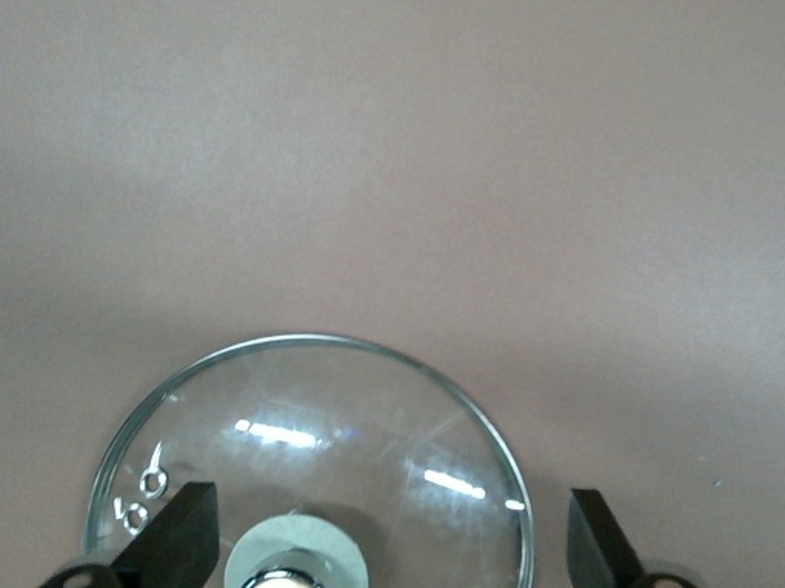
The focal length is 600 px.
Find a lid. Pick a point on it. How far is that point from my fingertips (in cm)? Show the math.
Where the fingertips would meet: pixel (393, 520), depth ≈ 16.4 cm
Lid: pixel (336, 437), depth ≈ 32.0 cm
Ahead = object depth - fingertip depth = 32.0 - 16.4 = 15.6 cm
Right of the fingertips ≈ -4.1 cm
Down from the fingertips ≈ 1.5 cm
Total distance = √(ahead² + right² + down²) = √(15.6² + (-4.1)² + 1.5²) = 16.2 cm
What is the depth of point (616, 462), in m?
0.326
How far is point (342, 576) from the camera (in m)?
0.284
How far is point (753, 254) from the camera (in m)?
0.321
